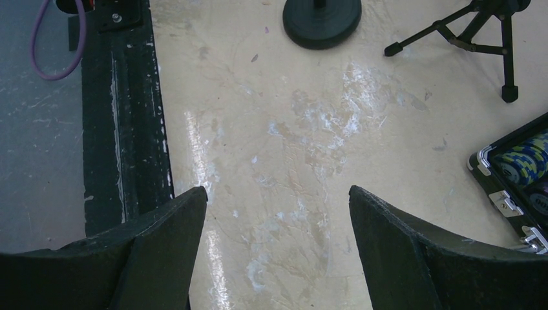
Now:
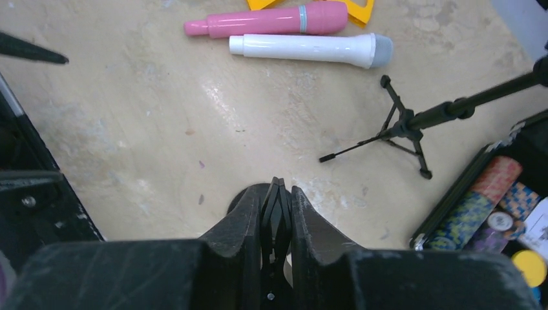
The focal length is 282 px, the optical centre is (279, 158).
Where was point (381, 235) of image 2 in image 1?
[436, 145]
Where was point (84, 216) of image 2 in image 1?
[151, 44]
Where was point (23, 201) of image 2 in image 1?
[113, 15]
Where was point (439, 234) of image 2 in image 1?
[515, 149]
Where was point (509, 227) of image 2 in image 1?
out of view
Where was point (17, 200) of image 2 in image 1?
[109, 14]
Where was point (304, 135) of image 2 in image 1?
[375, 29]
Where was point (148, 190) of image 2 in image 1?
[211, 39]
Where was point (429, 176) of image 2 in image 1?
[513, 95]
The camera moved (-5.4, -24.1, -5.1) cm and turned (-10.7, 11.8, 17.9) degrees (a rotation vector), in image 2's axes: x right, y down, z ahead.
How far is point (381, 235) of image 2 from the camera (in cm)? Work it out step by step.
In image 1: (436, 145)
Lens distortion: small
Corrected for the turn = (436, 145) rotated by (10.7, -11.8, -17.9) degrees = (353, 58)
Parallax in y = 58 − 235 = -177 px
Pixels from centre = 58 − 158 = -100 px
Depth = (focal length × move down − pixels from centre × move ahead) / parallax = (282 × (-24.1) − (-100) × (-5.1)) / (-177) = (-6796.2 − 510) / (-177) = -7306.2 / (-177) = 41.3 cm
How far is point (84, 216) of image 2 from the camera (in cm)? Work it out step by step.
In image 1: (151, 44)
Lens distortion: small
Corrected for the turn = (151, 44) rotated by (10.7, -11.8, -17.9) degrees = (8, 23)
Parallax in y = 23 − 216 = -193 px
Pixels from centre = 23 − 158 = -135 px
Depth = (focal length × move down − pixels from centre × move ahead) / parallax = (282 × (-24.1) − (-135) × (-5.1)) / (-193) = (-6796.2 − 688.5) / (-193) = -7484.7 / (-193) = 38.8 cm
